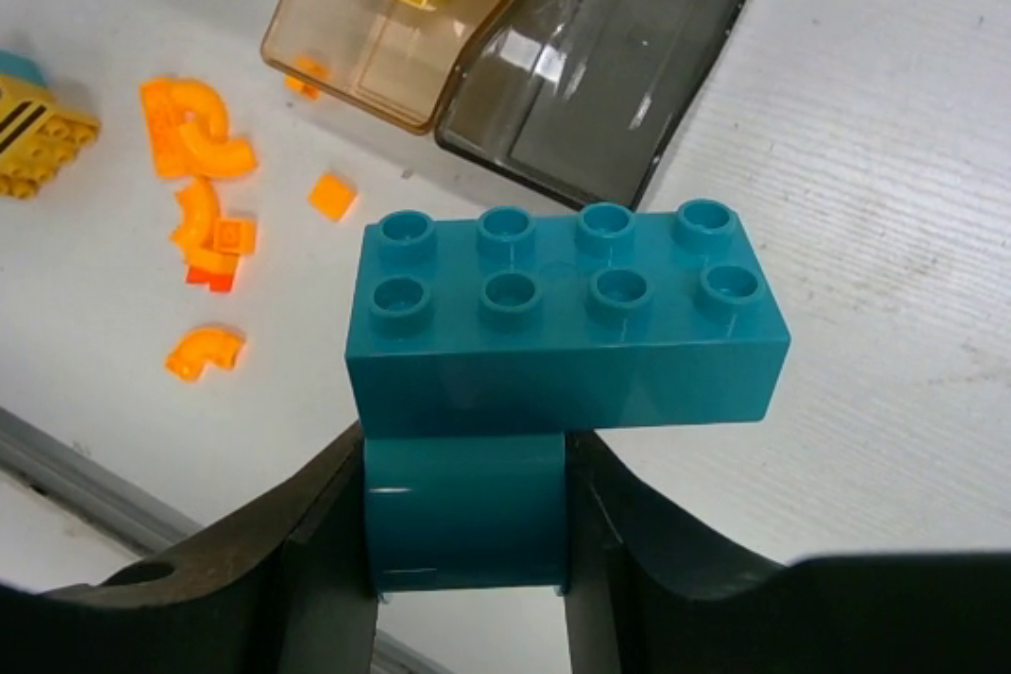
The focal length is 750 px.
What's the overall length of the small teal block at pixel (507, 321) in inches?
2.6 inches.
